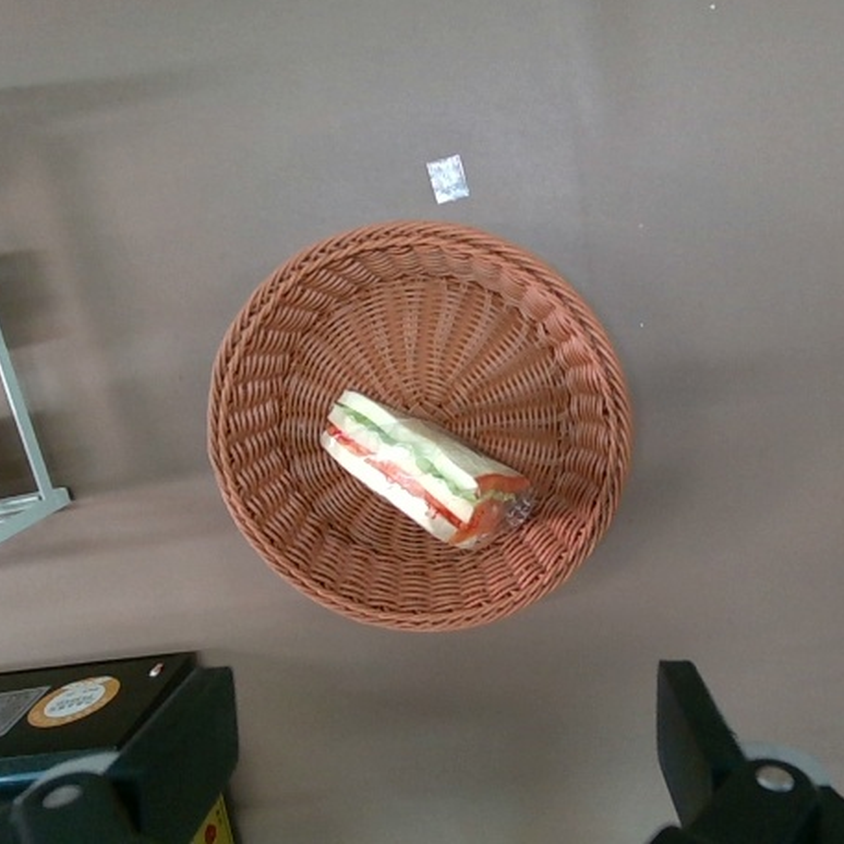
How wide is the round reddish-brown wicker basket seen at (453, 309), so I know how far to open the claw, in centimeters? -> about 29.5 cm
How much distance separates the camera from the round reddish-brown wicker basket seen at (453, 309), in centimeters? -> about 52.1 cm
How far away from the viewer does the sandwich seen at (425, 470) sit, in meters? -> about 0.454 m
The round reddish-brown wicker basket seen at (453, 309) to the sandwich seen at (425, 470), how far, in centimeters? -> about 13.0 cm
